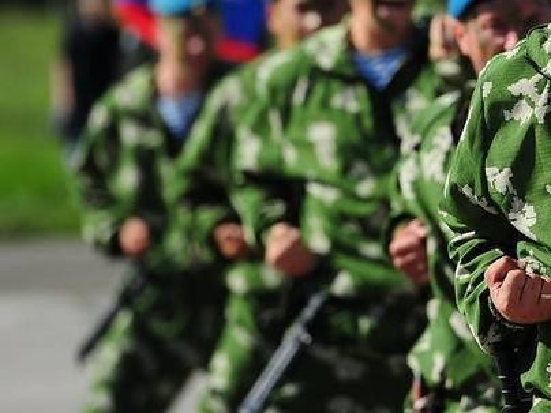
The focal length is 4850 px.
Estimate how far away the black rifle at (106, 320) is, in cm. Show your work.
Edge pixels: (143, 265), (79, 363)
Real size ~ 42.8 cm
Size in the image = sqrt((143 - 79)**2 + (363 - 265)**2) = 117 px
Distance from the camera = focal length * real size / size in the image = 4850 * 42.8 / 117 = 1774.2 cm
